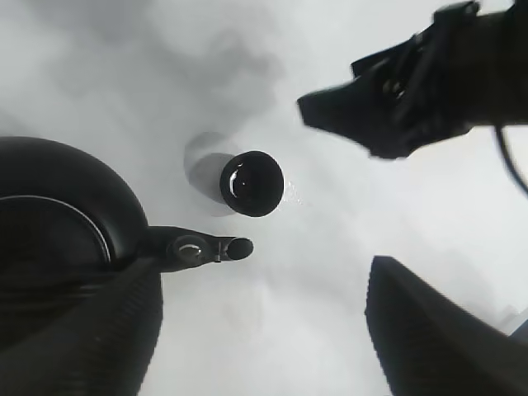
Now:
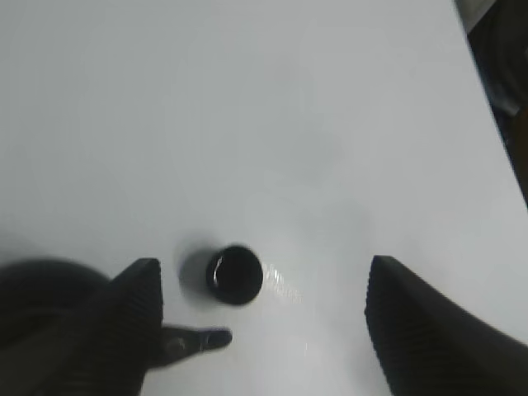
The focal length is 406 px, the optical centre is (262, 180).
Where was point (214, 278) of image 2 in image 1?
[230, 184]
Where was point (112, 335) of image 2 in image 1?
on the gripper
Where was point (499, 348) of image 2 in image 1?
on the gripper
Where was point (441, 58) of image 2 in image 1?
out of view
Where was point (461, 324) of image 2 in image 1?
on the gripper
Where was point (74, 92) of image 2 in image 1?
out of view
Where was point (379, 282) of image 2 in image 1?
on the gripper
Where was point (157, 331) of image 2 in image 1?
on the gripper
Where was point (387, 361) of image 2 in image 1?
on the gripper
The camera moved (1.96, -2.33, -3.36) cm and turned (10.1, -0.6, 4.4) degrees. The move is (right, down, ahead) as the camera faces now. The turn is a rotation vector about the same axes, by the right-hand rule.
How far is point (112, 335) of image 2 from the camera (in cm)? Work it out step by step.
Same point in image 1: it moves with the camera, so can't triangulate
Depth ≈ 8.6 cm
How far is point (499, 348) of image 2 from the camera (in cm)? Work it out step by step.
Same point in image 1: it moves with the camera, so can't triangulate
Depth ≈ 7.3 cm
